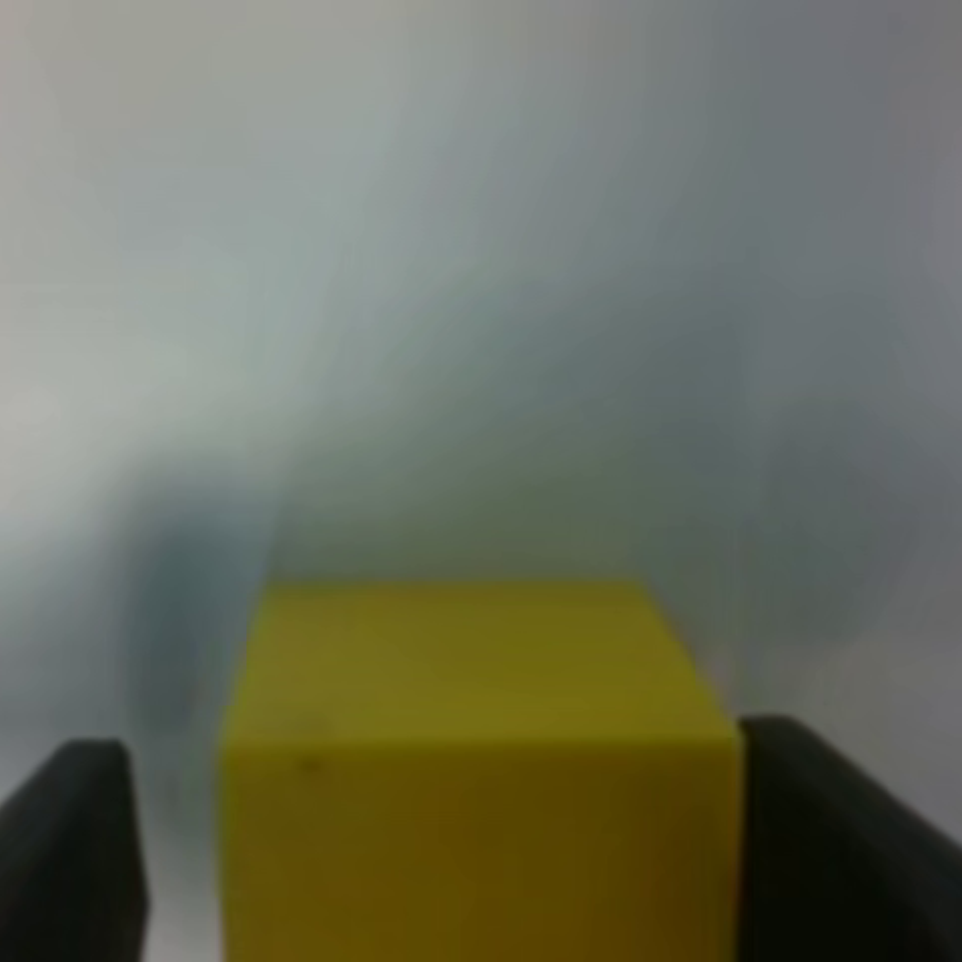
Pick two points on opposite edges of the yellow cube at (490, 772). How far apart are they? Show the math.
Physical size ≈ 3.8 cm
Edges: (223, 772), (740, 772)
Size in pixels = 740 - 223 = 517 px
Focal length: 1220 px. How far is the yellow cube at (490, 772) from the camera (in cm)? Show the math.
Distance = focal length * physical size / size in pixels = 1220 * 3.8 / 517 = 9.0 cm
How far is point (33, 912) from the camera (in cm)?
8.9
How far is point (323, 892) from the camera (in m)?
0.091
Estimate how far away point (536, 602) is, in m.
0.121
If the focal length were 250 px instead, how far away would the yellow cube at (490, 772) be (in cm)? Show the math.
Distance = focal length * physical size / size in pixels = 250 * 3.8 / 517 = 1.8 cm
